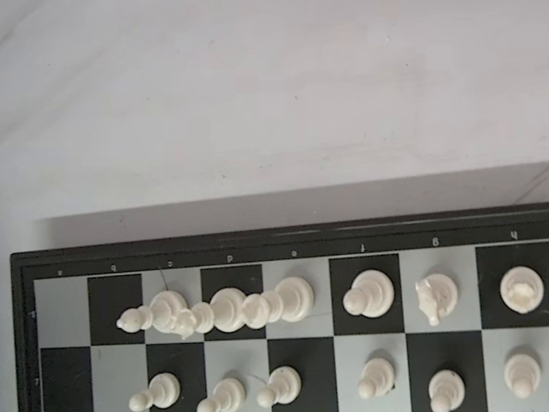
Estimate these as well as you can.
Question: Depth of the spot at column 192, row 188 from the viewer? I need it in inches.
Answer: Estimated at 12.1 in.

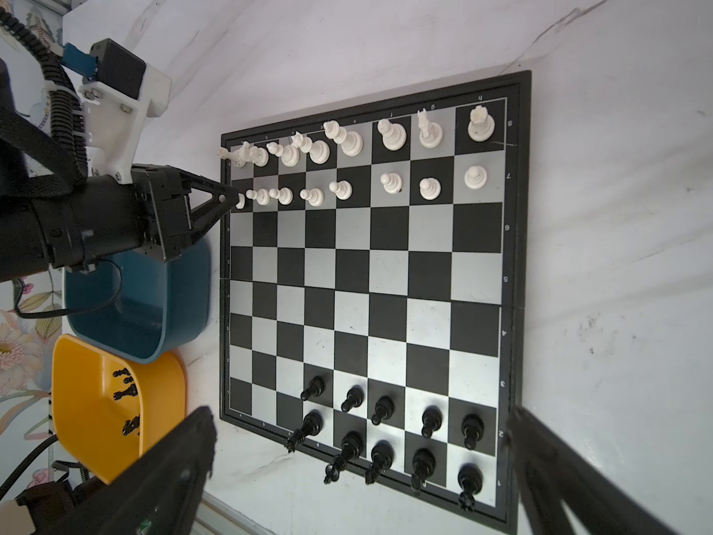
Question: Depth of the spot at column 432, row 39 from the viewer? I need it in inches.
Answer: Estimated at 10.0 in.

